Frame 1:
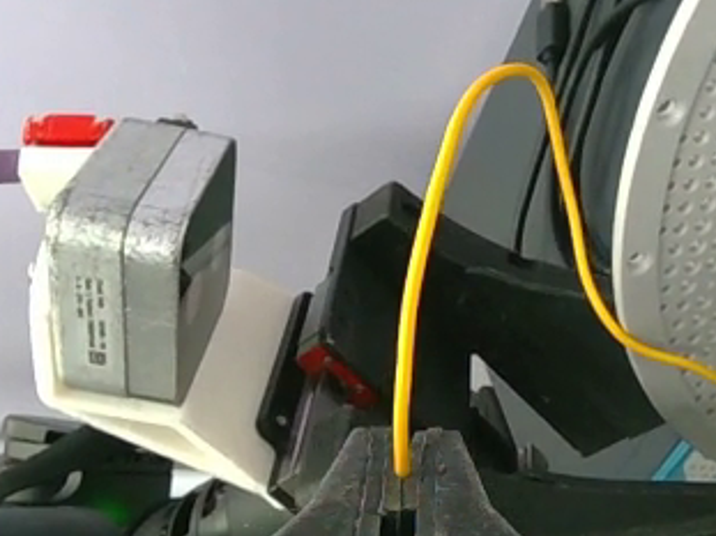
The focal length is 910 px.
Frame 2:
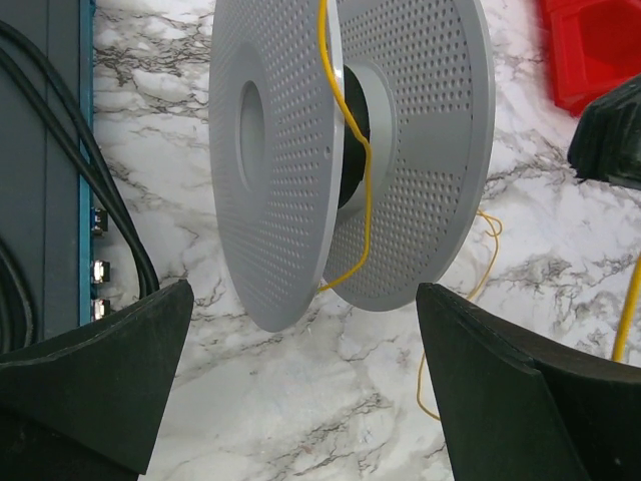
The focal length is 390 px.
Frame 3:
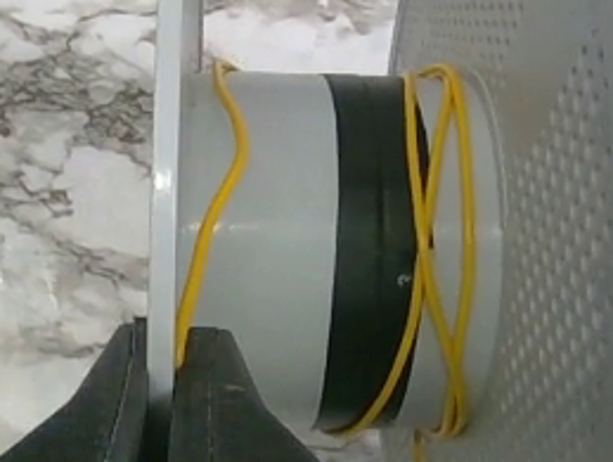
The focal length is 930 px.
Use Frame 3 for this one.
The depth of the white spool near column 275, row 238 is 17.0 cm.
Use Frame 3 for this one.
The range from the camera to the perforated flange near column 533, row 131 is 15.9 cm.
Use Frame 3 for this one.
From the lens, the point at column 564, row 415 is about 14.5 cm away.
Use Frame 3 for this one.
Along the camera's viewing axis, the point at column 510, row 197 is 16.9 cm out.
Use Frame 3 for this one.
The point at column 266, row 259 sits 17.0 cm from the camera.
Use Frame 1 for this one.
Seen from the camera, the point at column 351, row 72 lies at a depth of 64.7 cm.
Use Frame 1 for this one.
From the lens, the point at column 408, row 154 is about 69.5 cm away.
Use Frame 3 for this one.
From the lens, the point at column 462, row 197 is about 17.3 cm away.
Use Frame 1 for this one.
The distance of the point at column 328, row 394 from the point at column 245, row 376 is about 1.8 cm.
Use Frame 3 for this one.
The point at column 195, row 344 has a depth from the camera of 12.8 cm.
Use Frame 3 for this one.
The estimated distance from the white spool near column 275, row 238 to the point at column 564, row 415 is 5.8 cm.
